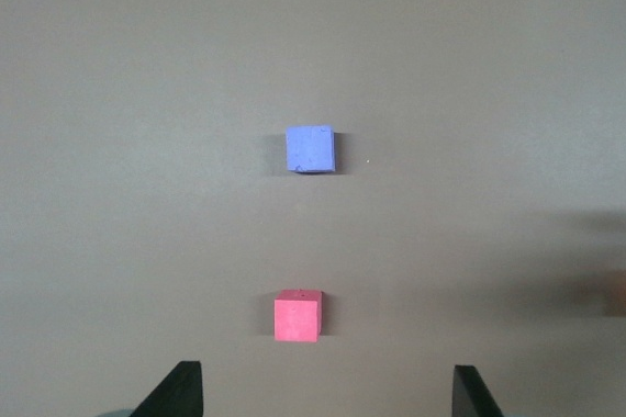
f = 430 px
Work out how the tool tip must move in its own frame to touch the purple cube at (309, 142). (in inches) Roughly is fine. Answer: left 2, up 6, forward 16
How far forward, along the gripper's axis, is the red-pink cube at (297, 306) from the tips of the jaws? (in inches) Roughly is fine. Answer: 17
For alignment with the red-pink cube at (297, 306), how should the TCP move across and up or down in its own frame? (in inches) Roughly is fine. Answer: left 3, down 3
